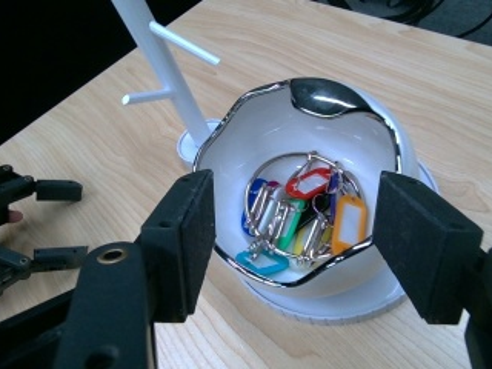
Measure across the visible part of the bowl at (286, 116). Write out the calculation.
Physical size ≈ 12.3 cm
Opposite edges: (307, 77), (307, 299)
Size in the image = 299 − 77 = 222 px
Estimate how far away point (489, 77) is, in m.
0.31
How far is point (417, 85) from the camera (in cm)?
32.7
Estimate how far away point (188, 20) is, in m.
0.51
